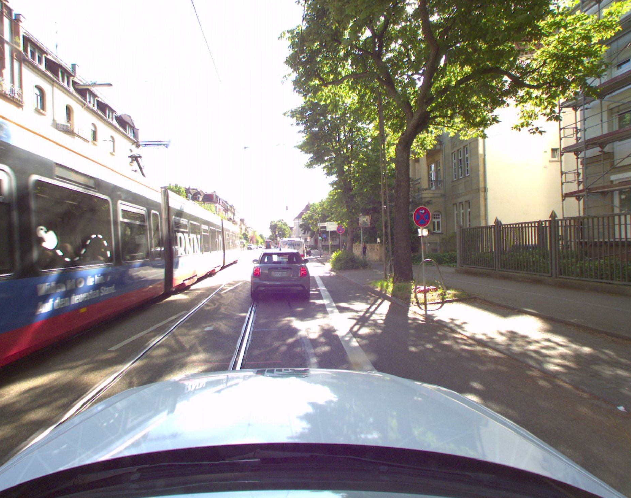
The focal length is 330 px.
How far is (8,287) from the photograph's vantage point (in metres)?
3.26

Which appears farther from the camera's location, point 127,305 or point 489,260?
point 489,260

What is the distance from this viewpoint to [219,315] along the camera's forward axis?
702 cm

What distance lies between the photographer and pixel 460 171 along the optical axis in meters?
26.4

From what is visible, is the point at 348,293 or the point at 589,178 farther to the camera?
the point at 589,178

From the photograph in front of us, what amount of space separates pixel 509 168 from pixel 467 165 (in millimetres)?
4925

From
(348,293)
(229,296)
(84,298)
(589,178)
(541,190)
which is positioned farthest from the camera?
(541,190)

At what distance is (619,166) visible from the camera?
15.0m

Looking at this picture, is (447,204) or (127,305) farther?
(447,204)

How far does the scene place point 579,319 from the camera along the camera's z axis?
6561 millimetres

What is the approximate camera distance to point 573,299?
27.4 feet

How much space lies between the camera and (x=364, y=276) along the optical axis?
53.7ft

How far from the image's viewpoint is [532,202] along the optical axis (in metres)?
24.3

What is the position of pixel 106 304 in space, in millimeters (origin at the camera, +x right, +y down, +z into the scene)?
(-3724, 977, 5414)

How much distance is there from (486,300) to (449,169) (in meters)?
21.1

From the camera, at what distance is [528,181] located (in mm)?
24276

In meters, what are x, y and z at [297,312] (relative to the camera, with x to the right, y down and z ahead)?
(-0.46, 1.42, 7.42)

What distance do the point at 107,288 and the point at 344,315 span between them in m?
4.69

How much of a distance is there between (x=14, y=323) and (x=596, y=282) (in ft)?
40.3

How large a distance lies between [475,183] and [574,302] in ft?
59.5

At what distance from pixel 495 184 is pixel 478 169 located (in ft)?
5.01

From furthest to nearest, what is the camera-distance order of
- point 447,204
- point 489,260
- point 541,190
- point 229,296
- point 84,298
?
point 447,204 → point 541,190 → point 489,260 → point 229,296 → point 84,298

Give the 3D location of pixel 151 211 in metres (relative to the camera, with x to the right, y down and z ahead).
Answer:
(-4.12, -0.92, 7.75)
